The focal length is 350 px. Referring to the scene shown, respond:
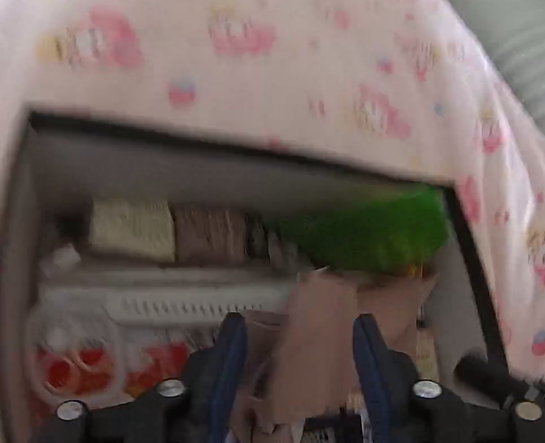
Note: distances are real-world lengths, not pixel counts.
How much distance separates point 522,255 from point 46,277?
1.611ft

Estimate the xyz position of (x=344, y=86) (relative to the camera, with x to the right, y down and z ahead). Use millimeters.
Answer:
(87, -168, 399)

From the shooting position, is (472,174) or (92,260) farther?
(472,174)

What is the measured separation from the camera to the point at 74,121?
14.5 cm

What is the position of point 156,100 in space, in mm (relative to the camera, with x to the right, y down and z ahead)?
(-99, -101, 268)

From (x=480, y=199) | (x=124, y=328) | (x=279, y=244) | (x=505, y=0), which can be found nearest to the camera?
(x=124, y=328)

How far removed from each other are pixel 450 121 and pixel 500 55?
20.80 inches

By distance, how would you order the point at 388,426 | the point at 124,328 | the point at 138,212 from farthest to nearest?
the point at 138,212
the point at 124,328
the point at 388,426

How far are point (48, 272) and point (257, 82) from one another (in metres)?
0.262

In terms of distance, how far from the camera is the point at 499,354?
0.676ft

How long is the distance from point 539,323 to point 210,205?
1.311 feet

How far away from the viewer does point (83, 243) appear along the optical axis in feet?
0.594

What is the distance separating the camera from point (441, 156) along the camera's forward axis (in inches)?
16.06

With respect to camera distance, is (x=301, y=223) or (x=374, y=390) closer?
(x=374, y=390)

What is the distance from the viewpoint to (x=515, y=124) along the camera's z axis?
48.5 centimetres

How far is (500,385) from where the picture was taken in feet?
0.437

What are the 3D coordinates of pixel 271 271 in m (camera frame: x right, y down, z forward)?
(0.000, 0.033, 0.228)

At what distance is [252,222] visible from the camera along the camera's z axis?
0.236 meters

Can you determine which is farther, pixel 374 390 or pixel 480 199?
pixel 480 199

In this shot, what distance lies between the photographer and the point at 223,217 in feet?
0.733

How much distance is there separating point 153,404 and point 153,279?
12.3cm

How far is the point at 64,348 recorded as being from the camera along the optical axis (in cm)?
14.6

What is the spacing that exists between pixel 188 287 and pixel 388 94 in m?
0.373
